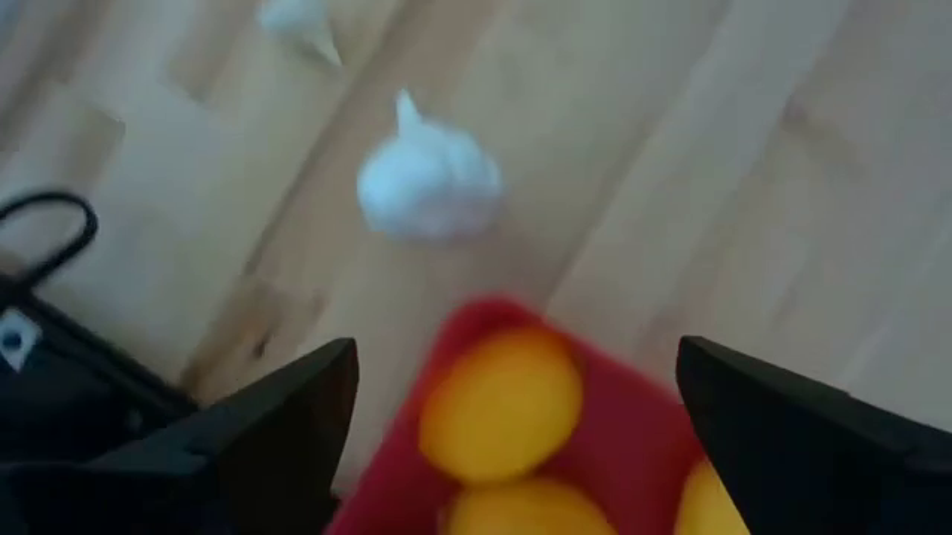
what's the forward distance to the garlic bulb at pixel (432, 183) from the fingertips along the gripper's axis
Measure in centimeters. The garlic bulb at pixel (432, 183) is 9.0 cm ahead.
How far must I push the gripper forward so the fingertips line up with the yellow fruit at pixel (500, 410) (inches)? Approx. 2.3 in.
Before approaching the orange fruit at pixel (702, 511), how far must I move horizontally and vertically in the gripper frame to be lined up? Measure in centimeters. The sideways and vertical offset from the gripper's axis to the orange fruit at pixel (702, 511) is 8.3 cm to the right and 10.7 cm down.
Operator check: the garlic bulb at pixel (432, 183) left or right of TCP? The garlic bulb at pixel (432, 183)? left.
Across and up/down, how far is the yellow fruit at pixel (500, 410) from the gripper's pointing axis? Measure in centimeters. To line the gripper up with the yellow fruit at pixel (500, 410) in its own frame, it should move 0.2 cm to the left and 5.7 cm down.
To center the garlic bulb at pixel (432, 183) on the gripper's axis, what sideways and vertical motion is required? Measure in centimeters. The sideways and vertical offset from the gripper's axis to the garlic bulb at pixel (432, 183) is 2.9 cm to the left and 2.4 cm up.
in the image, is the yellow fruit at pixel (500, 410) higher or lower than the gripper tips In the image, the yellow fruit at pixel (500, 410) appears lower than the gripper tips.
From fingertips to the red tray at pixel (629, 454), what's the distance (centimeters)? Close to 15.3 cm.
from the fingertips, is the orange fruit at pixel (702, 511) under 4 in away Nope
